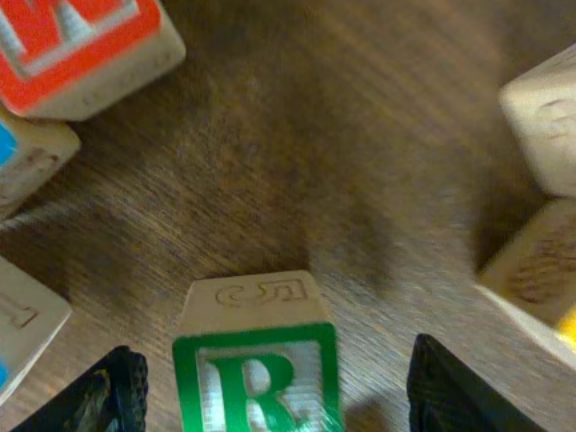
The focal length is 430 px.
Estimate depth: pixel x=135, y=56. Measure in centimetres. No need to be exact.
7 cm from the camera.
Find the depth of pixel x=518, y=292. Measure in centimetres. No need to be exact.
It's about 10 cm away.
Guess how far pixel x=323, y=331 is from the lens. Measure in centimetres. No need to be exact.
Maybe 8 cm.
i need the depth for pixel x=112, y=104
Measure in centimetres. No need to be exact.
It's roughly 10 cm from the lens.
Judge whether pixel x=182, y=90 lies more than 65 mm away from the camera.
Yep.
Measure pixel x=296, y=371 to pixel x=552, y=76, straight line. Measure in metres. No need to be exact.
I'd say 0.08 m.
